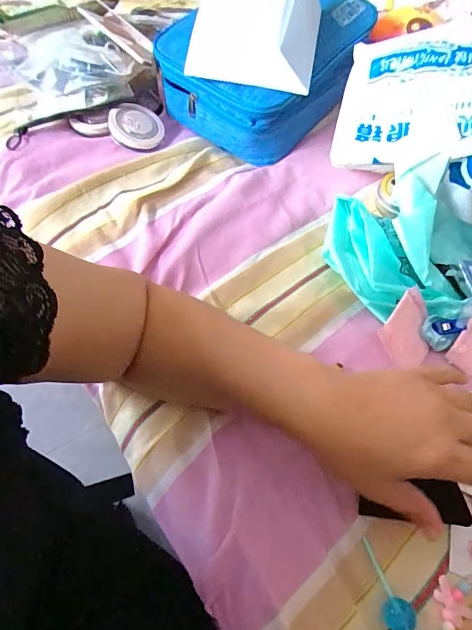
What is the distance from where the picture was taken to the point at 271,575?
0.285 meters

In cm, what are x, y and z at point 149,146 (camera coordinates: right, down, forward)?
(-11.1, -21.5, 52.0)

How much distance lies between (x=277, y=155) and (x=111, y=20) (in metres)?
0.410

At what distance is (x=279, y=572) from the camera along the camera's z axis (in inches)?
11.26

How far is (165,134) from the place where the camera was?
527 mm

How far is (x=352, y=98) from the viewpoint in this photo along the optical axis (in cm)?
42.9

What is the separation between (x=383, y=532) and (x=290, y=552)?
70 mm

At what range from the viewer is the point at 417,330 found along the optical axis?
1.193ft

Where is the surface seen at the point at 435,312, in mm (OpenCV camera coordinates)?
(187, -3, 381)

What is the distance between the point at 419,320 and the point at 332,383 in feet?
0.504

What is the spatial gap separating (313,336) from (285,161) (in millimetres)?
246

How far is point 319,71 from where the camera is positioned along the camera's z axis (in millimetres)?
471

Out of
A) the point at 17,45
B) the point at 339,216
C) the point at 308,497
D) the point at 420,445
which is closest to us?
the point at 420,445

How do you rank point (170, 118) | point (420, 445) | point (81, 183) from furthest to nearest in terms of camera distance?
1. point (170, 118)
2. point (81, 183)
3. point (420, 445)

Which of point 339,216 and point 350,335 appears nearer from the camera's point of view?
point 350,335

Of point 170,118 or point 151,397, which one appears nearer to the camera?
point 151,397

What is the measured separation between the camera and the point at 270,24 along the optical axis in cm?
58.7

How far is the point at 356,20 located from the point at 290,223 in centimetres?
28.6

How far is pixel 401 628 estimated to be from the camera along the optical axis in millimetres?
264

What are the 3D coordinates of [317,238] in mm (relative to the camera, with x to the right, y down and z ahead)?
(90, -85, 450)

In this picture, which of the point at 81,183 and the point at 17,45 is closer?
the point at 81,183

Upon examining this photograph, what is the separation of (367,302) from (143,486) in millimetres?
254

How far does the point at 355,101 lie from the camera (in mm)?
429
